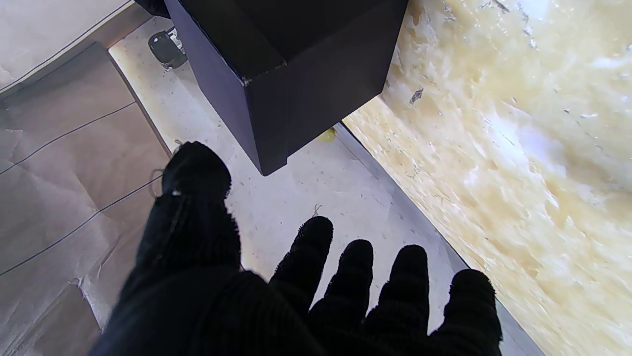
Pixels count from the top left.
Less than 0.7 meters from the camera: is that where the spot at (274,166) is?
Yes
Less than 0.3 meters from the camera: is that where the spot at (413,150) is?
No
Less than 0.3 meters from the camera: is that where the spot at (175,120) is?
No
